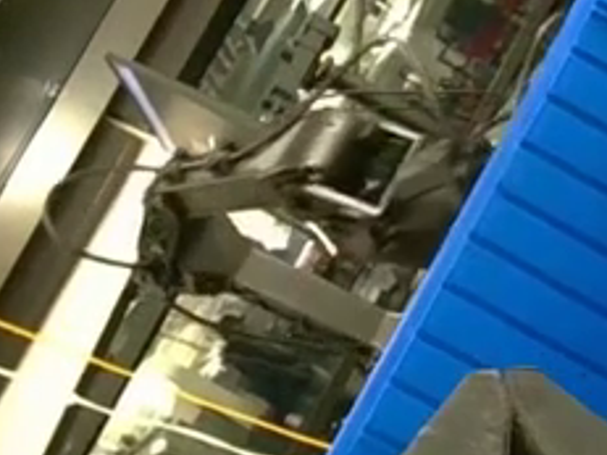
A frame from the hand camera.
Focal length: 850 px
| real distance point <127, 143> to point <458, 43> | 149 centimetres |
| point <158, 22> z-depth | 374 centimetres |
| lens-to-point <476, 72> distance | 374 centimetres |
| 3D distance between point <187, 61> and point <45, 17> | 59 centimetres |
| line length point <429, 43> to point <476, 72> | 24 centimetres |
